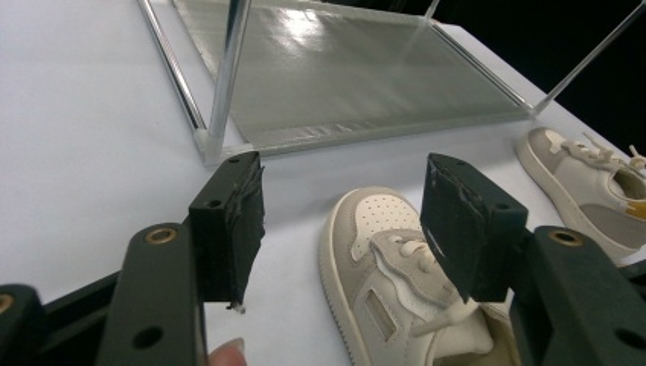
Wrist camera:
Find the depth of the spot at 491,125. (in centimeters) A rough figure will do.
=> The camera is 42 centimeters from the spot at 491,125.
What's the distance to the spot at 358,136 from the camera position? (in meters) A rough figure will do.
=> Approximately 0.30 meters.
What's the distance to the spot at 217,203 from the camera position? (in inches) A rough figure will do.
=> About 3 inches from the camera.
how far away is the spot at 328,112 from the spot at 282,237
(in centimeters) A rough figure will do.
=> About 15 centimeters apart.
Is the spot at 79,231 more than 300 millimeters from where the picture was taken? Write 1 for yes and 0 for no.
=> 0
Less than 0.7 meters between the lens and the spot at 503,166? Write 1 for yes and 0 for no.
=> 1
